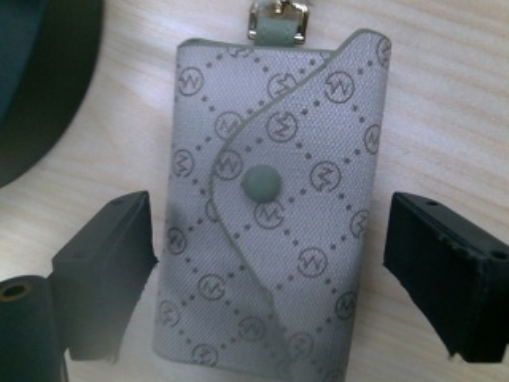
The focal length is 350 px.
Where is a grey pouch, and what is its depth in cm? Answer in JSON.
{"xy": [275, 198], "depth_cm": 9.5}
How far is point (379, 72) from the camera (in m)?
0.094
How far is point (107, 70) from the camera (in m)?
0.123
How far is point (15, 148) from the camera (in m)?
0.111
